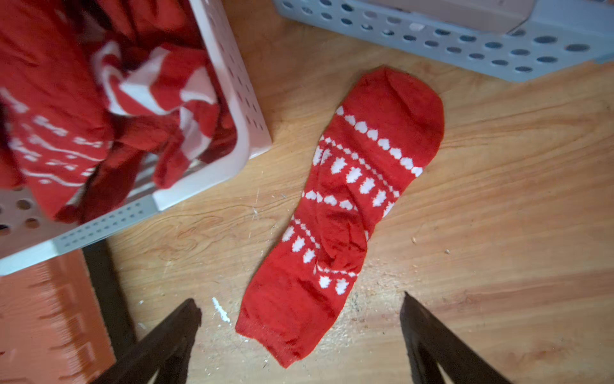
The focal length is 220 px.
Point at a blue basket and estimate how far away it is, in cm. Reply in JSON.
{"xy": [466, 50], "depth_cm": 13.8}
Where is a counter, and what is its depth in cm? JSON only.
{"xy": [498, 232], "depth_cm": 17.5}
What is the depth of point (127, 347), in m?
0.227
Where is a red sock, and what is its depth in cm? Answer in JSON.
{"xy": [346, 213], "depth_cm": 17.4}
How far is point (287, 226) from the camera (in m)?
0.194
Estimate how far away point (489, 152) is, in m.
0.170
